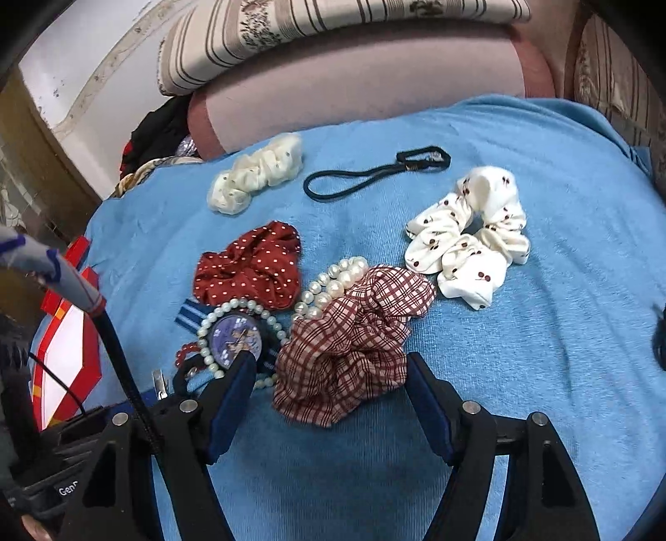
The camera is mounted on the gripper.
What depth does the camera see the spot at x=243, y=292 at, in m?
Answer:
Close to 0.151 meters.
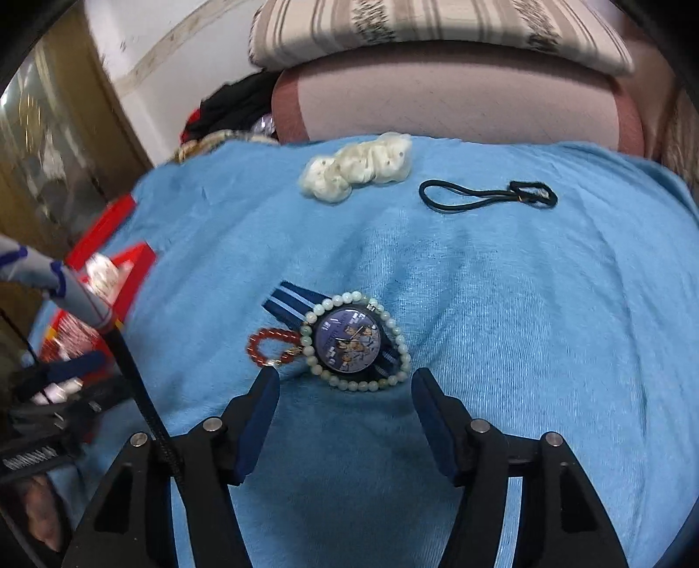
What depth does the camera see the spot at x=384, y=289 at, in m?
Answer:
Close to 0.174 meters.
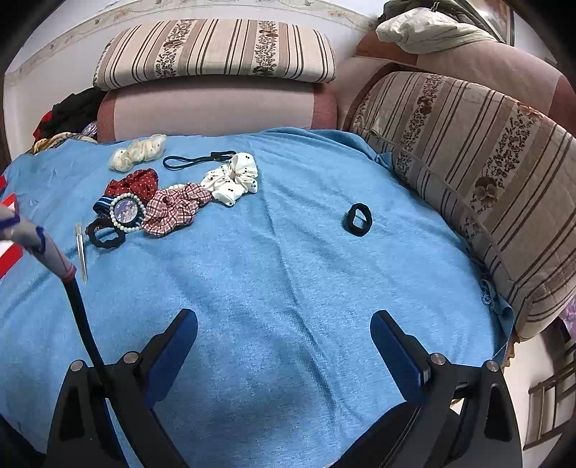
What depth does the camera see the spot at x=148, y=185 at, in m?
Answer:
Close to 0.258 meters.
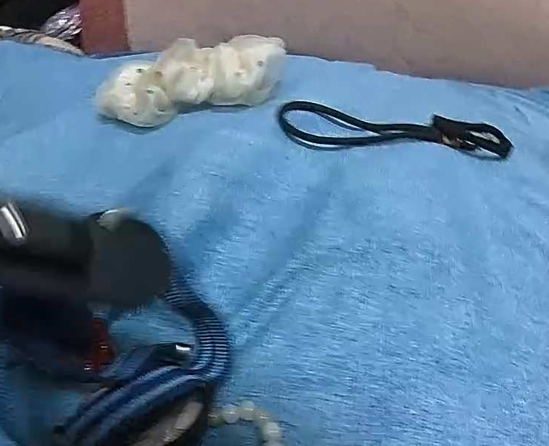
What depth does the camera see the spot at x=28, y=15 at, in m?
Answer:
Close to 0.585 meters.
